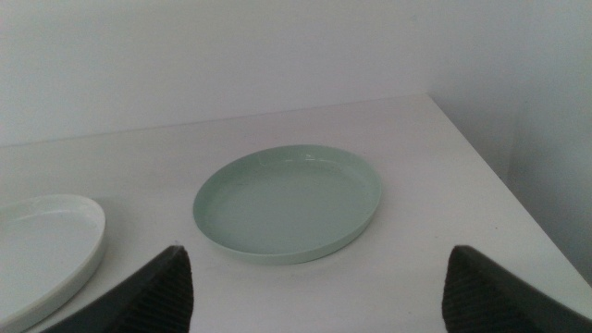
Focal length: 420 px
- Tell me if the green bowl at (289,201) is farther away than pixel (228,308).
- Yes.
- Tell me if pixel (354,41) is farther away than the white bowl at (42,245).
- Yes.
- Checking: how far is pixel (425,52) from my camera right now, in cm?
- 60.4 cm.
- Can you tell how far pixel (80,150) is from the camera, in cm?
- 59.0 cm.
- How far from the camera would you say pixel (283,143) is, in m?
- 0.546 m.
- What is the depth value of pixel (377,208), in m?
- 0.409 m.
